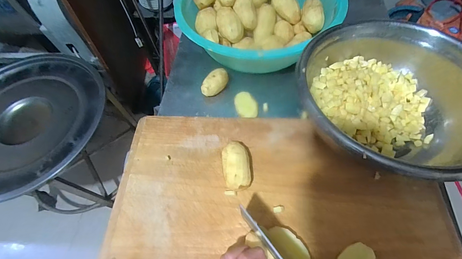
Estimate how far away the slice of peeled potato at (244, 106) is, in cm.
53.7
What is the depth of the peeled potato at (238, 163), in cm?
43.0
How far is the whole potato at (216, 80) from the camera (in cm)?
54.3
